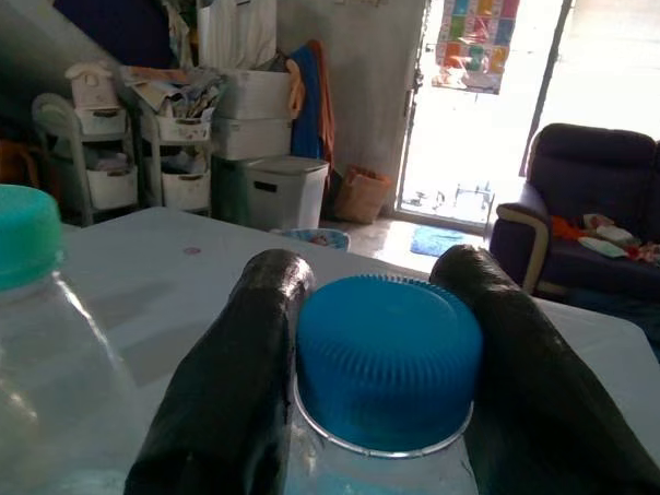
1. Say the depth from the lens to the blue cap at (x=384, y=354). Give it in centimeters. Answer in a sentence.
From the lens, the blue cap at (x=384, y=354) is about 6.3 centimeters away.
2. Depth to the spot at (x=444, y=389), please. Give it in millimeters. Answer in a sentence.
The camera is separated from the spot at (x=444, y=389) by 63 millimeters.
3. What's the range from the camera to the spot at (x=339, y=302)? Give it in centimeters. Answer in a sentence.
The camera is separated from the spot at (x=339, y=302) by 7.4 centimeters.
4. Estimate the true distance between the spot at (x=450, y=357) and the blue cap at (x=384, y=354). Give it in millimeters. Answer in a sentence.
A string stretched from the spot at (x=450, y=357) to the blue cap at (x=384, y=354) would measure 10 millimeters.
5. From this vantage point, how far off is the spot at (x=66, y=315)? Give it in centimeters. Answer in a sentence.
From the lens, the spot at (x=66, y=315) is about 12.2 centimeters away.
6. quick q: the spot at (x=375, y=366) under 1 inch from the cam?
No.
